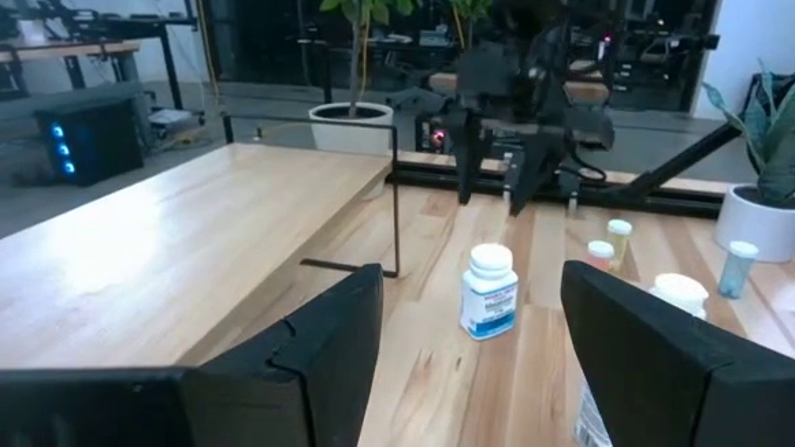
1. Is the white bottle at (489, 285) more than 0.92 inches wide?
Yes.
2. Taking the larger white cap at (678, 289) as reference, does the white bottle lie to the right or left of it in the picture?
Left.
